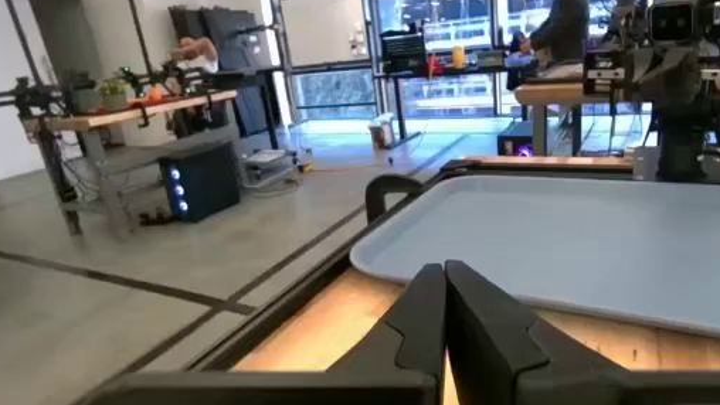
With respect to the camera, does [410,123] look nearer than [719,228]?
No

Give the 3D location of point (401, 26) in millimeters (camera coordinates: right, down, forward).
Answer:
(452, -1879, 4853)

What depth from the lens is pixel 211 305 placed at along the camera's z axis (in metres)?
2.210

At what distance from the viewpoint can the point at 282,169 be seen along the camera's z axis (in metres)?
4.237

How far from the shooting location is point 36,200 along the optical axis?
4.639 metres

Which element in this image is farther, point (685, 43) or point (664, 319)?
point (685, 43)

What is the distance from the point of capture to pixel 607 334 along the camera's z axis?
35.4cm

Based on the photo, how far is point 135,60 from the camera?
4.572 meters

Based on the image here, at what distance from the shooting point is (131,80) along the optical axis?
3225mm

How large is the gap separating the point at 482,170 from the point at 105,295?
2.321m

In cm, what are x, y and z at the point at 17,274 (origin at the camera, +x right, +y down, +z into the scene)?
(-205.6, 43.1, 292.6)

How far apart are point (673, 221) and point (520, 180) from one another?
22.8 cm

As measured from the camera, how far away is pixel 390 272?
49.1 cm

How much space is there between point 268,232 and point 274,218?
24.5 cm

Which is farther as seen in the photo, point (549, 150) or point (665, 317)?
point (549, 150)

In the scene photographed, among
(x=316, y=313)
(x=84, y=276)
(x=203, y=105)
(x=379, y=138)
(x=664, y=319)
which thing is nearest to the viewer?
(x=664, y=319)

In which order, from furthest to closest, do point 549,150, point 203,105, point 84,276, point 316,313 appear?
point 203,105, point 84,276, point 549,150, point 316,313

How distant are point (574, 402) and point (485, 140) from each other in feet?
14.075

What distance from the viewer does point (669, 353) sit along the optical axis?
0.324 m

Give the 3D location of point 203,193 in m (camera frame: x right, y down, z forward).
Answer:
(-1.140, -0.069, 3.470)

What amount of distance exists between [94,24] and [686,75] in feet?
16.947

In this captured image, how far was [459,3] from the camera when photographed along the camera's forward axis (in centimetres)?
456.0

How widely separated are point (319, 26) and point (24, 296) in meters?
3.680
